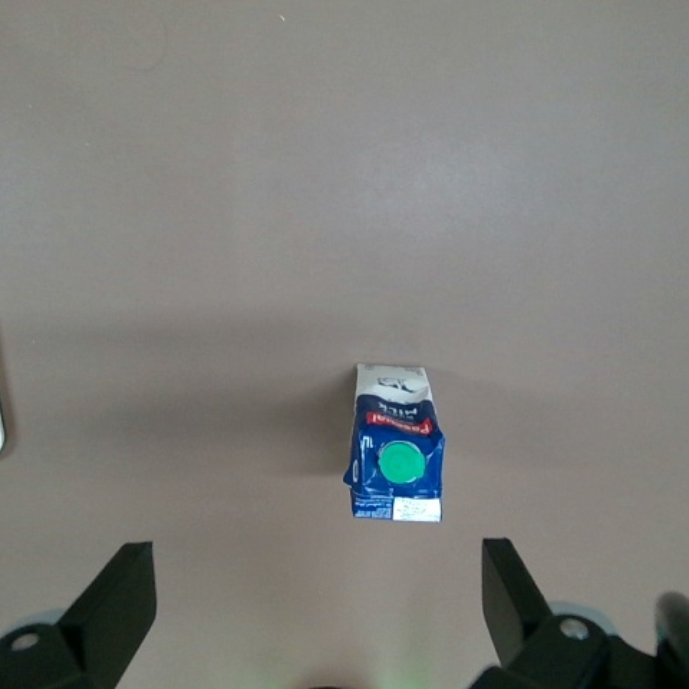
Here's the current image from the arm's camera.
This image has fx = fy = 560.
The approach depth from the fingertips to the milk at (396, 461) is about 10 inches.
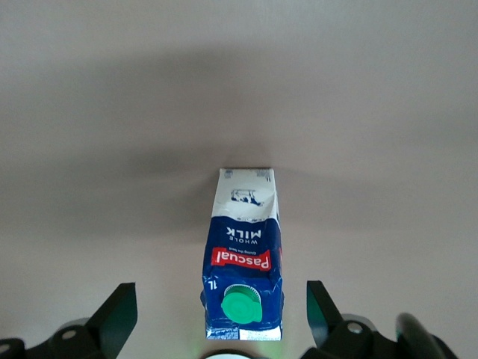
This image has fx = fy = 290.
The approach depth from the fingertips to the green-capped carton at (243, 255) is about 4 inches.
